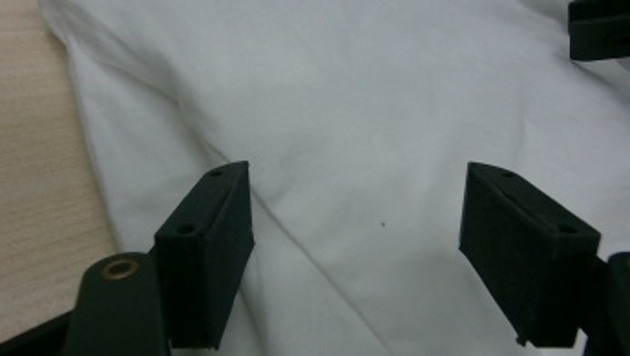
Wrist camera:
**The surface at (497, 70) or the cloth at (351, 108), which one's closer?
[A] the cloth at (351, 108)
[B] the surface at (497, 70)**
A

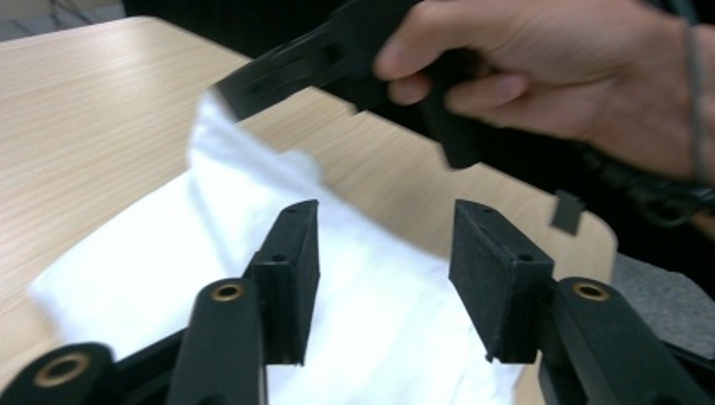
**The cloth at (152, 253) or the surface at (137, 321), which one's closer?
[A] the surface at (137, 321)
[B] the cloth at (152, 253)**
A

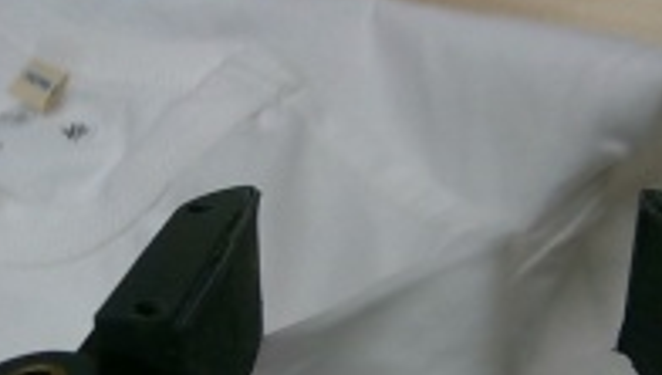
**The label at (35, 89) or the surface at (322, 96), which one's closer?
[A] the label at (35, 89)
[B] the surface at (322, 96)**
B

